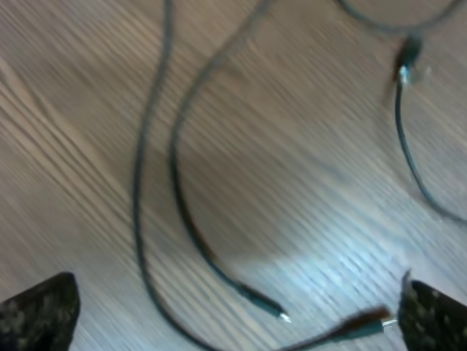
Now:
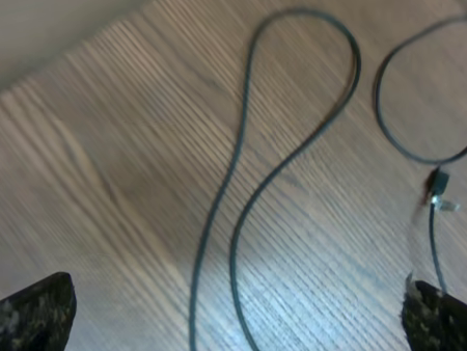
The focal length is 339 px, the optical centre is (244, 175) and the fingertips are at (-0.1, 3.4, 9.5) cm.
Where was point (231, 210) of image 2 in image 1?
[166, 111]
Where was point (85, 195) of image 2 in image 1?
[17, 112]
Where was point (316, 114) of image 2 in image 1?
out of view
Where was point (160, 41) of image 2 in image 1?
out of view
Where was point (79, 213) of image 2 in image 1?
[13, 129]
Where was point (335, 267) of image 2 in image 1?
[287, 161]
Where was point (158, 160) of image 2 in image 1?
[84, 66]
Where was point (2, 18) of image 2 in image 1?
out of view
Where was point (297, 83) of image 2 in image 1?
out of view
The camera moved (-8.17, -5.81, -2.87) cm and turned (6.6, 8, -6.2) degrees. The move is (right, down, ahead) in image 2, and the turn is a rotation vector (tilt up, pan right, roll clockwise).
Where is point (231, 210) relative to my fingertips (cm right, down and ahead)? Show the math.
Match in image 1: (166, 111)
Lens distortion: small
Without the rotation = (166, 111) rotated by (-6.6, -8, 6.2) degrees = (122, 138)
Disparity in x = 122 − 231 = -109 px
Pixels from centre = 122 − 244 = -122 px
Depth = (focal length × move right − pixels from centre × move ahead) / disparity = (339 × (-8.17) − (-122) × (-2.87)) / (-109) = (-2769.63 − 350.14) / (-109) = -3119.77 / (-109) = 28.6 cm
Right of the camera = (x − centre x) × depth / focal length = (231 − 244) × 28.6 / 339 = -1.1 cm
Down from the camera = (y − centre y) × depth / focal length = (210 − 175) × 28.6 / 339 = 3.0 cm
Offset = (right, down, depth) − fingertips = (-1.1, 3.0, 28.6) − (-0.1, 3.4, 9.5) = (-1.0, -0.4, 19.1) cm
Would closing now pinch that exact spot? no
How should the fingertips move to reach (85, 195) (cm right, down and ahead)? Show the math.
Match in image 1: (17, 112)
Lens distortion: small
Without the rotation = (17, 112) rotated by (-6.6, -8, 6.2) degrees = (-46, 118)
Disparity in x = -46 − 85 = -131 px
Pixels from centre = -46 − 244 = -290 px
Depth = (focal length × move right − pixels from centre × move ahead) / disparity = (339 × (-8.17) − (-290) × (-2.87)) / (-131) = (-2769.63 − 832.3) / (-131) = -3601.93 / (-131) = 27.5 cm
Right of the camera = (x − centre x) × depth / focal length = (85 − 244) × 27.5 / 339 = -12.9 cm
Down from the camera = (y − centre y) × depth / focal length = (195 − 175) × 27.5 / 339 = 1.6 cm
Offset = (right, down, depth) − fingertips = (-12.9, 1.6, 27.5) − (-0.1, 3.4, 9.5) = (-12.8, -1.8, 18.0) cm
Would closing now pinch that exact spot? no
